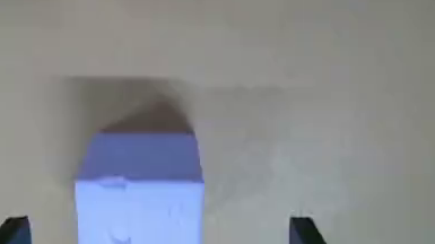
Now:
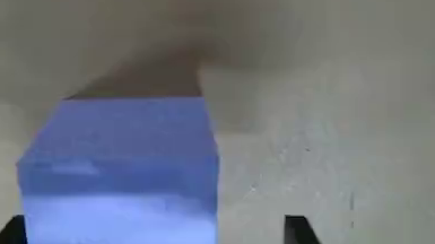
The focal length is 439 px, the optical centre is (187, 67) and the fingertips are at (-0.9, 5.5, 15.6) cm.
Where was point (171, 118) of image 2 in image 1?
[172, 150]
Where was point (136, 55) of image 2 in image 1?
[148, 100]
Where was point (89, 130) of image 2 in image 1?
[118, 157]
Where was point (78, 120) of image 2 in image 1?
[111, 148]
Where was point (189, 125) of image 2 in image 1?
[184, 156]
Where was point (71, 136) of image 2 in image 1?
[106, 161]
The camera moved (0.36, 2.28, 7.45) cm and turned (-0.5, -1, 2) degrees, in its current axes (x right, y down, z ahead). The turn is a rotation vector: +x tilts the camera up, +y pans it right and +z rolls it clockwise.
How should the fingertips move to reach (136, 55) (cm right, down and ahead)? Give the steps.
In image 1: (148, 100)
Lens distortion: small
With the camera's turn undone = (148, 100) rotated by (0.5, 1, -2) degrees = (157, 97)
Shift in y = 97 - 55 = 42 px
Pixels from centre = 97 - 67 = 30 px
Depth = (focal length * move down - pixels from centre * move ahead) / shift = (439 * 2.28 - 30 * 7.45) / 42 = (1000.92 - 223.5) / 42 = 777.42 / 42 = 18.5 cm
Right of the camera = (x - centre x) * depth / focal length = (136 - 187) * 18.5 / 439 = -2.1 cm
Down from the camera = (y - centre y) * depth / focal length = (55 - 67) * 18.5 / 439 = -0.5 cm
Offset = (right, down, depth) - fingertips = (-2.1, -0.5, 18.5) - (-0.9, 5.5, 15.6) = (-1.2, -6.0, 2.9) cm
Between the fingers? no
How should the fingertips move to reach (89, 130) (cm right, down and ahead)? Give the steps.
In image 1: (118, 157)
Lens distortion: small
With the camera's turn undone = (118, 157) rotated by (0.5, 1, -2) degrees = (129, 155)
Shift in x = 129 - 89 = 40 px
Pixels from centre = 129 - 187 = -58 px
Depth = (focal length * move right - pixels from centre * move ahead) / shift = (439 * 0.36 - (-58) * 7.45) / 40 = (158.04 - (-432.1)) / 40 = 590.14 / 40 = 14.8 cm
Right of the camera = (x - centre x) * depth / focal length = (89 - 187) * 14.8 / 439 = -3.3 cm
Down from the camera = (y - centre y) * depth / focal length = (130 - 67) * 14.8 / 439 = 2.1 cm
Offset = (right, down, depth) - fingertips = (-3.3, 2.1, 14.8) - (-0.9, 5.5, 15.6) = (-2.4, -3.4, -0.8) cm
Between the fingers? no
